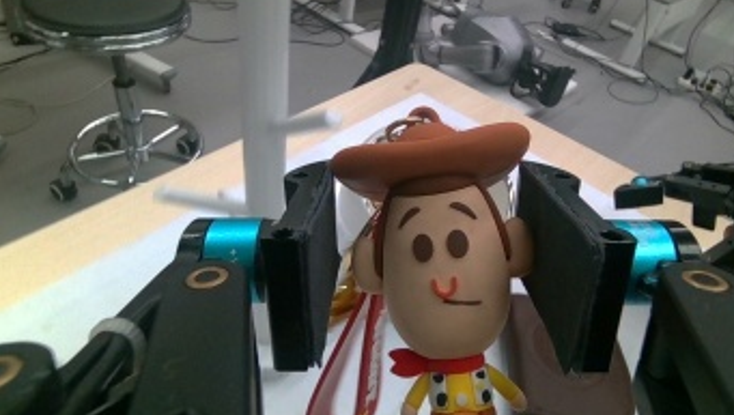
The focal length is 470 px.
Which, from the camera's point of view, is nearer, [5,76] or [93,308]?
[93,308]

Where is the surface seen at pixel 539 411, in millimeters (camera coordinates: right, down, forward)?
(113, 133, 302)

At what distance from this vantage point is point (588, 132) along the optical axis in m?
2.007

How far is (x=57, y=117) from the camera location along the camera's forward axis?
1470mm

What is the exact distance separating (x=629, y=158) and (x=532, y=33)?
3.860 ft

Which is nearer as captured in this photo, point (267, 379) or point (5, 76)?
point (267, 379)

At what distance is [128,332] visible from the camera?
6.7cm

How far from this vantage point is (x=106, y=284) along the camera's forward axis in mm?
354

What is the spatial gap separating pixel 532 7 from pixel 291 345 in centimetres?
348.9

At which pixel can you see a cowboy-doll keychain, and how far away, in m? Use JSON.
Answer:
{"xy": [444, 261], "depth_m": 0.094}

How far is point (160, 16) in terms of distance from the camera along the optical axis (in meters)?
0.947

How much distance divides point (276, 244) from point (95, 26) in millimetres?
999

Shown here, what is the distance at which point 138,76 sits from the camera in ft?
5.556

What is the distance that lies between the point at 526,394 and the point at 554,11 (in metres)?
3.373

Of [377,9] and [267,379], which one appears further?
[377,9]

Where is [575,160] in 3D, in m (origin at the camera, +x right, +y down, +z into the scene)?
(0.278, -0.063, 0.608)

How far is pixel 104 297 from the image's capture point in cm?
34.6

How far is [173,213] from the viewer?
1.363ft
